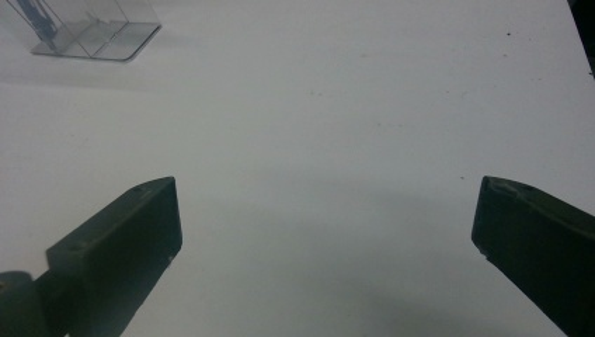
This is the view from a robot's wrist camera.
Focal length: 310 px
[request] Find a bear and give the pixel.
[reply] I can't see the bear here.
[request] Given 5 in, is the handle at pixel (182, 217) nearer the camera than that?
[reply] No handle in view, so I can't say.
